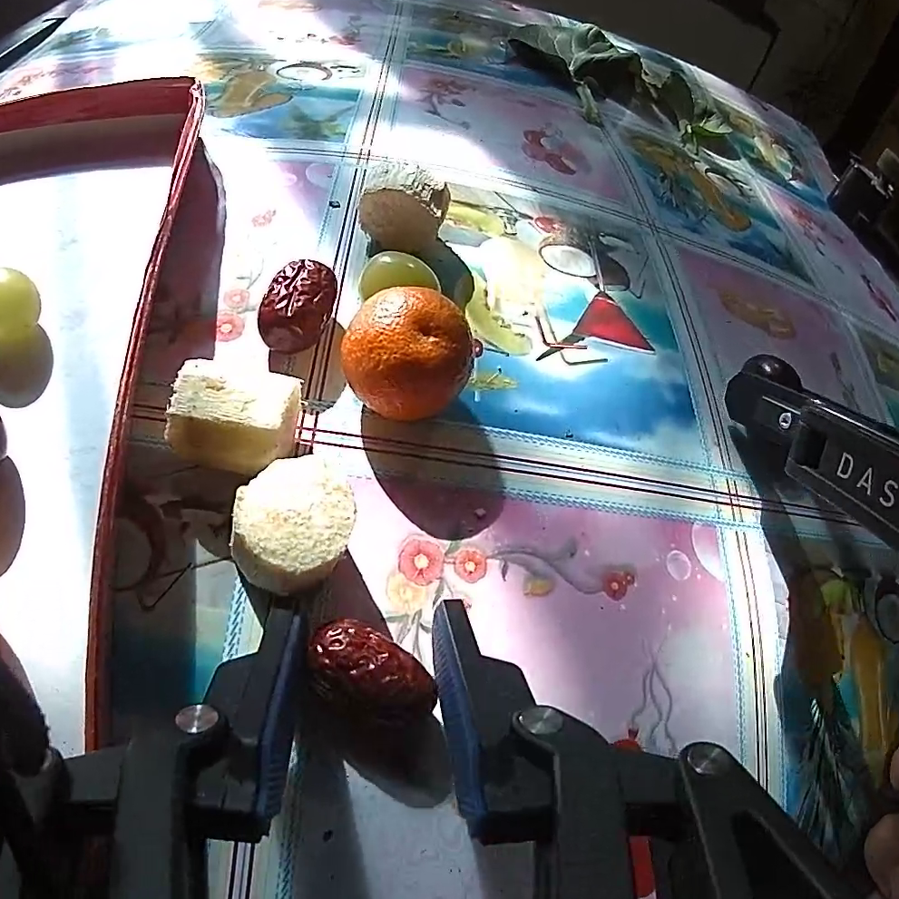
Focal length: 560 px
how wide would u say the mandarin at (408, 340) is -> About 0.035 m.
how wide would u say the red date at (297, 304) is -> About 0.020 m.
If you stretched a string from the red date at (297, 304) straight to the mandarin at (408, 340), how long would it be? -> About 0.039 m.
